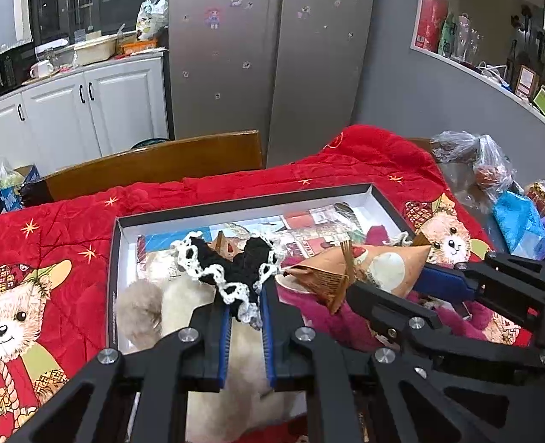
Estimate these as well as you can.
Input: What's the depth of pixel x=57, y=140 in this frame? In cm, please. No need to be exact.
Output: 110 cm.
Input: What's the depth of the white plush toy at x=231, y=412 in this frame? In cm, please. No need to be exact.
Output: 10 cm.
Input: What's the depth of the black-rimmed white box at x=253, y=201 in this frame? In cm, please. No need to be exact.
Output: 28 cm.
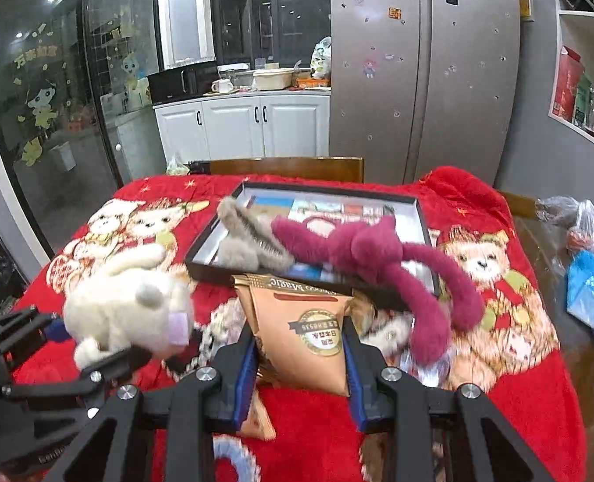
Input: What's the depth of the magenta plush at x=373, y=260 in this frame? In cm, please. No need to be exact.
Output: 25 cm.
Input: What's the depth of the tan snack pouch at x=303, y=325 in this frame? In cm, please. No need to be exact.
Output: 10 cm.
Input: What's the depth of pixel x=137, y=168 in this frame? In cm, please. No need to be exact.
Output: 187 cm.
